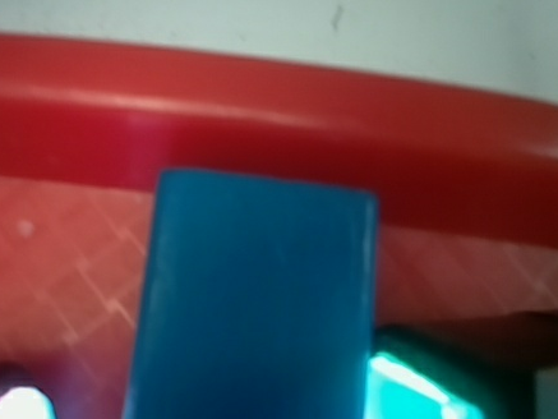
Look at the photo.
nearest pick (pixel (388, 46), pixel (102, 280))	pixel (102, 280)
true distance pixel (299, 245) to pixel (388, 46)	52 mm
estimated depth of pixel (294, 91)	57 mm
